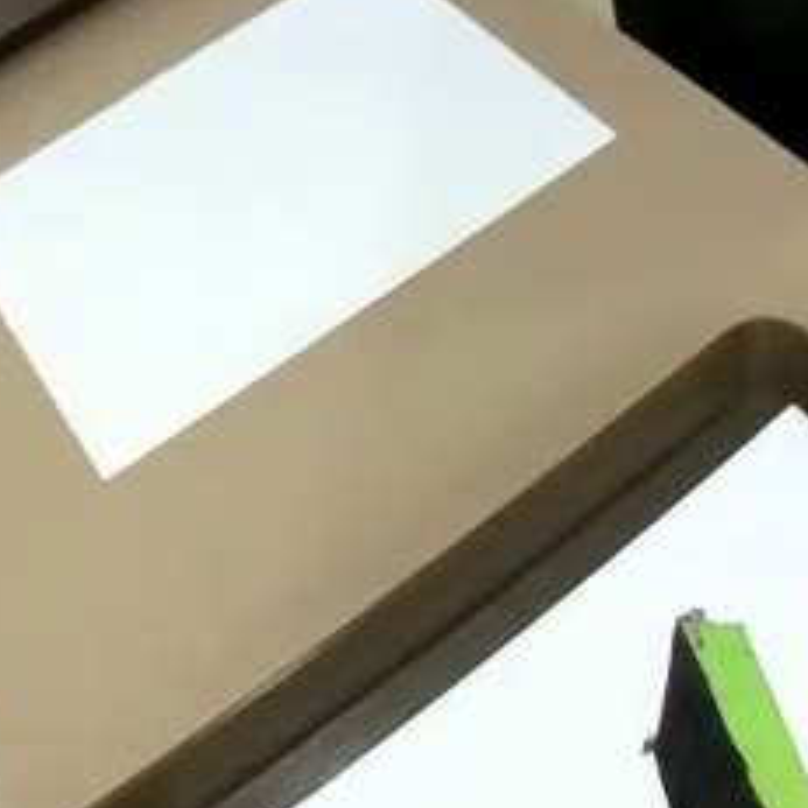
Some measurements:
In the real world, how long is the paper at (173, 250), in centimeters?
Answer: 29.2 centimeters.
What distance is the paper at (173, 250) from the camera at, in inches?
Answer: 24.5 inches.
